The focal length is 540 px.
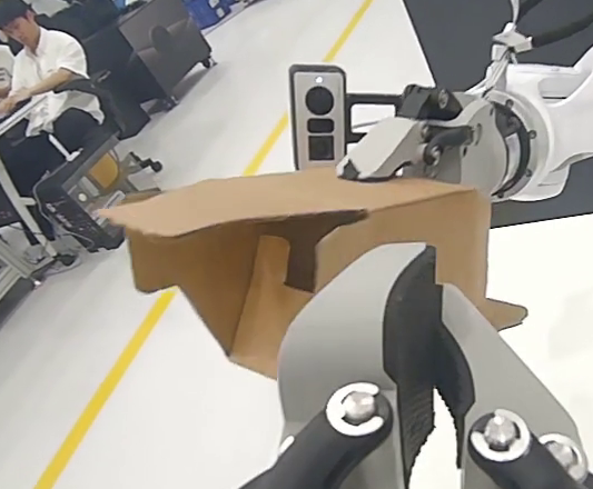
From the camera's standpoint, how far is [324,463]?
3.14 inches

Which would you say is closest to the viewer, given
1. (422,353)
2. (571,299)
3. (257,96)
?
(422,353)

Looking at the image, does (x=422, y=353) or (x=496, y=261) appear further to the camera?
(x=496, y=261)

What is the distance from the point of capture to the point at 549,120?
0.345m

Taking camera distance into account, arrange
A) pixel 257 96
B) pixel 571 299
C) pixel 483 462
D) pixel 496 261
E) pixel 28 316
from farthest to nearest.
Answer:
pixel 257 96
pixel 28 316
pixel 496 261
pixel 571 299
pixel 483 462

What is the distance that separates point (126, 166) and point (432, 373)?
3464 mm

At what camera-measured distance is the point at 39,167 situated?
128.12 inches

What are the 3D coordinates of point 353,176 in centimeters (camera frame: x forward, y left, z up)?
(23.1, -2.4, 2.9)

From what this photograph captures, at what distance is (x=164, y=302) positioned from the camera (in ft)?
7.983

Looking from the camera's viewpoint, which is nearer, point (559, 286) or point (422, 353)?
point (422, 353)

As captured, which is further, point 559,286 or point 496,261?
point 496,261

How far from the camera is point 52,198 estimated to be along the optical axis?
9.861 feet

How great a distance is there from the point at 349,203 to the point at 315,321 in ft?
0.326

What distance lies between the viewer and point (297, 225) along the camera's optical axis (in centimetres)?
23.5

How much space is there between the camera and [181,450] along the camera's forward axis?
1.726 meters

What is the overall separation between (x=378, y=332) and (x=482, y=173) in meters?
0.222

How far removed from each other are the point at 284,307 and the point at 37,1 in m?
4.650

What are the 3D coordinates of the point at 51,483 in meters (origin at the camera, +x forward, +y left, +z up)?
(1.950, 0.833, -0.819)

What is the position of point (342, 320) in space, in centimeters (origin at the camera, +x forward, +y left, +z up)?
(10.1, -0.8, -1.4)

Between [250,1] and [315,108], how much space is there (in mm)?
6601

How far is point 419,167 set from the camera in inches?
10.06

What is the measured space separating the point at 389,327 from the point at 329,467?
0.096 ft

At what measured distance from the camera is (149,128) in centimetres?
450.9
